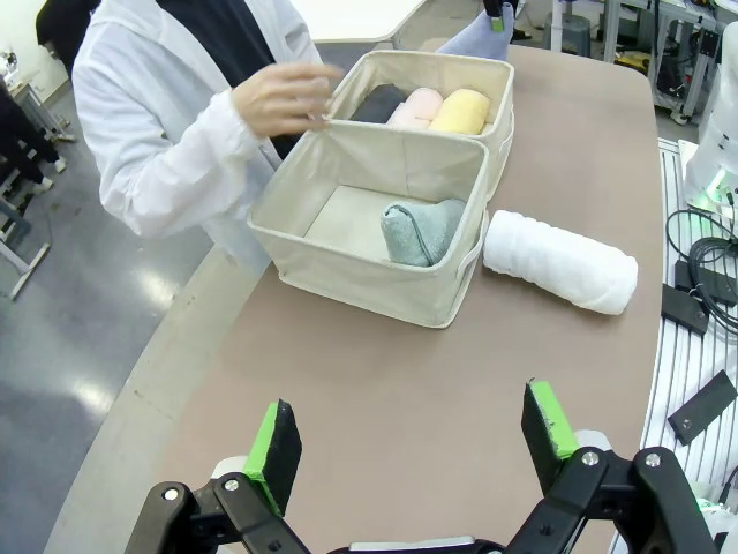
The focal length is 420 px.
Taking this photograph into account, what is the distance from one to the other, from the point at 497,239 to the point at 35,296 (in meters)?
2.82

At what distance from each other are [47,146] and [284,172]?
11.356 feet

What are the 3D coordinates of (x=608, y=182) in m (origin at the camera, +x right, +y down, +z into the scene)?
(0.412, -0.171, 0.622)

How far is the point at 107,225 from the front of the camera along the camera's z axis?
2272 millimetres

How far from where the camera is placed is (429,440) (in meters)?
0.47

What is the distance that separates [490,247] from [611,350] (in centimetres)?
21.4

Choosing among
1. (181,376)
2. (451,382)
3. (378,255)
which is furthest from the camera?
(181,376)

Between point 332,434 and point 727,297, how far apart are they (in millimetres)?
756

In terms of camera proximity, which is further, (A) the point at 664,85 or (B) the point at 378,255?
(A) the point at 664,85

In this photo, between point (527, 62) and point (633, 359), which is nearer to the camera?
point (633, 359)

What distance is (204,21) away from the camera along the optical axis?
0.50 m

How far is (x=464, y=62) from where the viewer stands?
65.2cm

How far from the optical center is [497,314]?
0.54 meters

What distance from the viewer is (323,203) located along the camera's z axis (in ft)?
2.31

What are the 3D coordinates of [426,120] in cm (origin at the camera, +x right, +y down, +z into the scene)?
(9.9, -27.6, 67.4)

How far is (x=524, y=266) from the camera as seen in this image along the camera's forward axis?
0.52m

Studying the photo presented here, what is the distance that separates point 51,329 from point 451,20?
3.54 meters

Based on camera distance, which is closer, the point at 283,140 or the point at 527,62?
the point at 283,140

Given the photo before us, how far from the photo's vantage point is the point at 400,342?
55.0 cm

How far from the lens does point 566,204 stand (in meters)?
0.61

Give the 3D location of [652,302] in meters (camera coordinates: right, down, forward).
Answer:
(0.404, 0.029, 0.499)

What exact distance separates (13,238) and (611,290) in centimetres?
387.7

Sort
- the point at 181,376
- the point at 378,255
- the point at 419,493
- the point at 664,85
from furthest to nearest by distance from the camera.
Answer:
the point at 664,85
the point at 181,376
the point at 378,255
the point at 419,493
